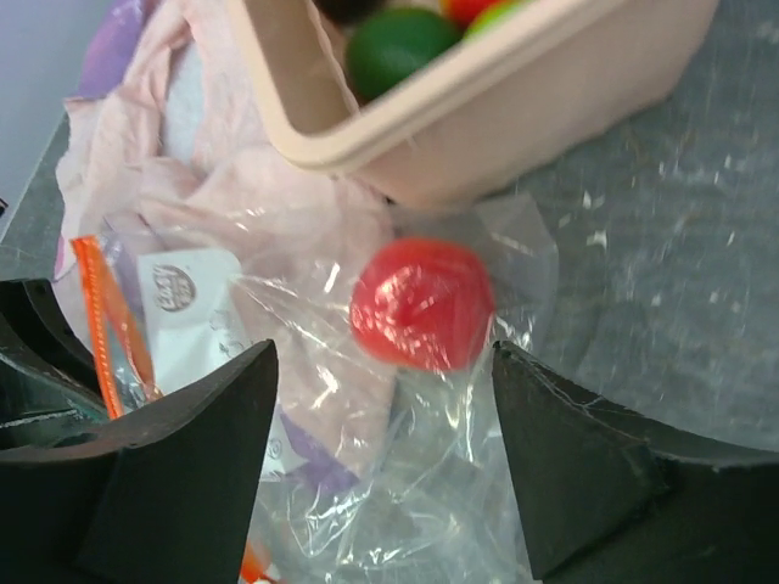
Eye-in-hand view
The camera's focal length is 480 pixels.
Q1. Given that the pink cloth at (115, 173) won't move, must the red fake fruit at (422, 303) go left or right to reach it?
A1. left

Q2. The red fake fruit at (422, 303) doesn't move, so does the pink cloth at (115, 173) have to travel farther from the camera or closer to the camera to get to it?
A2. closer

